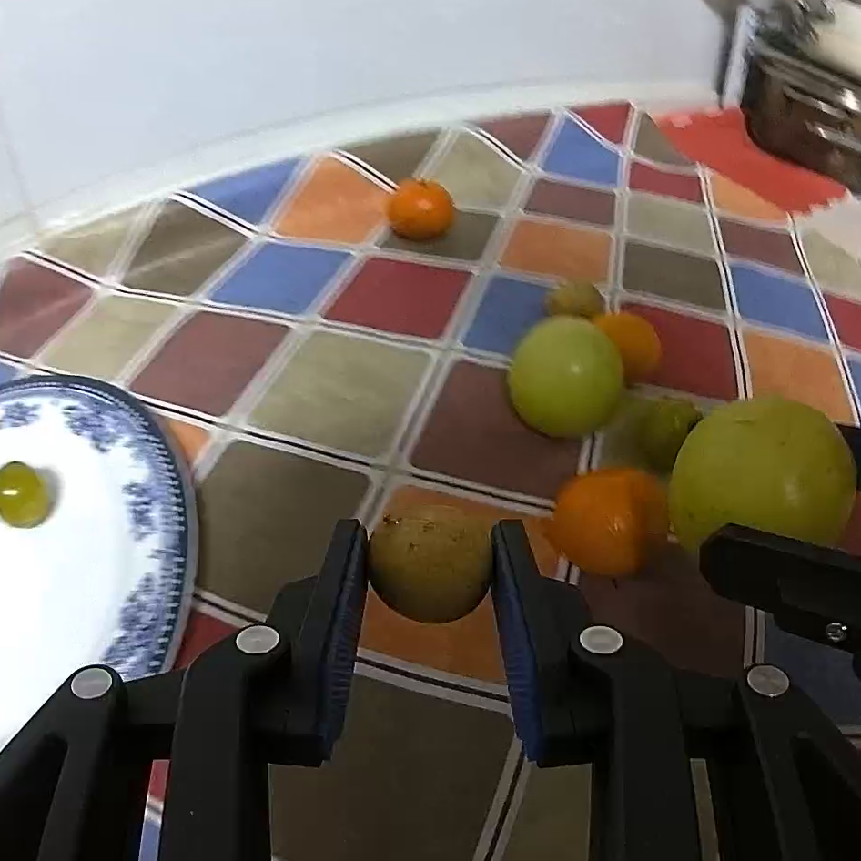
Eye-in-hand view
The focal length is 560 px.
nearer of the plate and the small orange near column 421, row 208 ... the plate
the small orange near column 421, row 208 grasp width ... 0.041 m
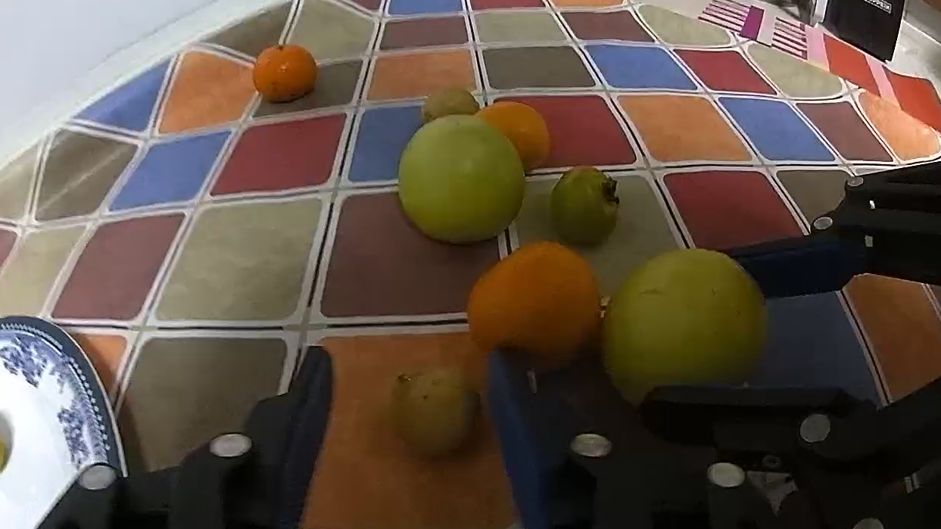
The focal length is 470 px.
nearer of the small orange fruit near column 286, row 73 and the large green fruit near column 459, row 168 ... the large green fruit
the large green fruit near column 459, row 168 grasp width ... 0.047 m
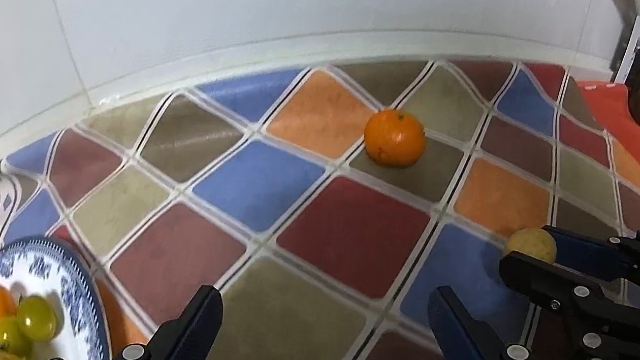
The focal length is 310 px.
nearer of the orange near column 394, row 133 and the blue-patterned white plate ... the blue-patterned white plate
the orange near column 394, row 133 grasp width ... 0.041 m
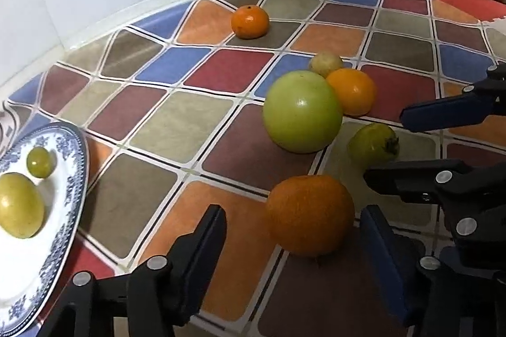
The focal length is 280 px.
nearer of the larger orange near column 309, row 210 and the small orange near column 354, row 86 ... the larger orange
